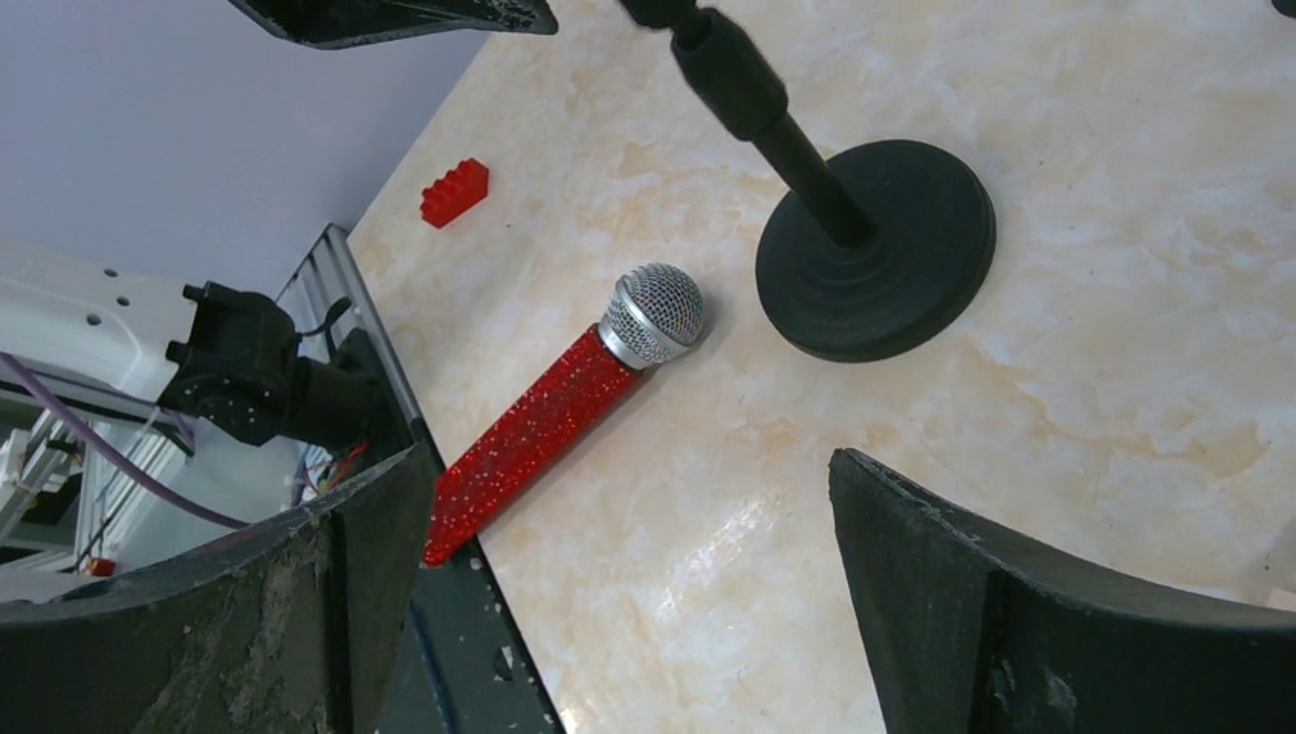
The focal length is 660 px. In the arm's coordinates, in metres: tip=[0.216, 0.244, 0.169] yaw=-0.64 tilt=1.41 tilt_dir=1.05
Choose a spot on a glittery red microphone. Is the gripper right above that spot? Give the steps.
Glittery red microphone: at (645, 332)
Spot straight below the gripper: (869, 577)
Error right in the picture: about -0.078 m
Error up in the picture: about 0.120 m
Picture right, in the arm's axes = (cos(yaw), sin(yaw)) = (cos(-0.64), sin(-0.64)) = (0.802, -0.597)
Picture up, in the arm's axes = (-sin(yaw), cos(yaw)) = (0.597, 0.802)
Move = error right * picture right + error up * picture up = -0.078 * (0.802, -0.597) + 0.120 * (0.597, 0.802) = (0.009, 0.143) m
Target = tip + move = (0.216, 0.244) + (0.009, 0.143) = (0.225, 0.387) m
Distance to move = sqrt(0.009^2 + 0.143^2) = 0.143 m
Lined up (within 0.02 m)? 0.143 >= 0.02, so no
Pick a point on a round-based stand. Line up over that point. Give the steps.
Round-based stand: at (856, 302)
Spot straight below the gripper: (869, 577)
Error right in the picture: about 0.020 m
Error up in the picture: about 0.112 m
Picture right, in the arm's axes = (cos(yaw), sin(yaw)) = (cos(-0.64), sin(-0.64)) = (0.802, -0.597)
Picture up, in the arm's axes = (-sin(yaw), cos(yaw)) = (0.597, 0.802)
Move = error right * picture right + error up * picture up = 0.020 * (0.802, -0.597) + 0.112 * (0.597, 0.802) = (0.083, 0.078) m
Target = tip + move = (0.216, 0.244) + (0.083, 0.078) = (0.299, 0.322) m
Distance to move = sqrt(0.083^2 + 0.078^2) = 0.114 m
Lined up to begin with (within 0.02 m)? 0.114 >= 0.02, so no
